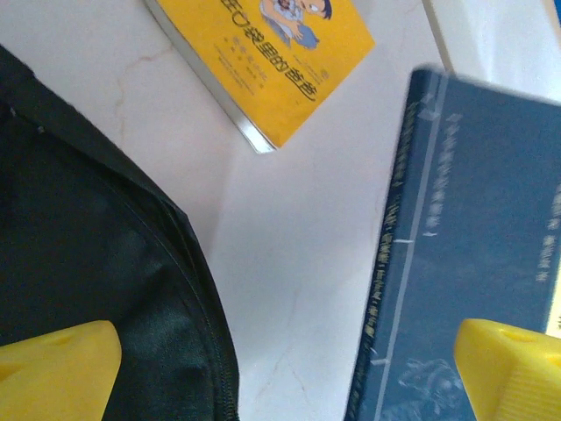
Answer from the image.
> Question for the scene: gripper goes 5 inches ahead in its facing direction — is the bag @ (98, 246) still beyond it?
No.
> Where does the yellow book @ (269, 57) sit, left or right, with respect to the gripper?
Left.
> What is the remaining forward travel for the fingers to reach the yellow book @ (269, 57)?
24.5 centimeters.
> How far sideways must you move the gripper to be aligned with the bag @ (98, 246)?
Left: 8.8 centimeters.
